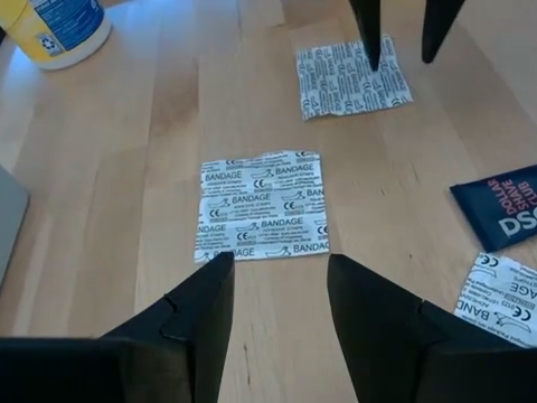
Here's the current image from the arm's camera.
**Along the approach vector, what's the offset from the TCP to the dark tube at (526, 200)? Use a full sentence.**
The forward offset of the dark tube at (526, 200) from the gripper's fingertips along the tool axis is 94 mm.

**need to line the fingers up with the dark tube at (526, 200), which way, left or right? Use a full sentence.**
To reach the dark tube at (526, 200), the hand has to go right.

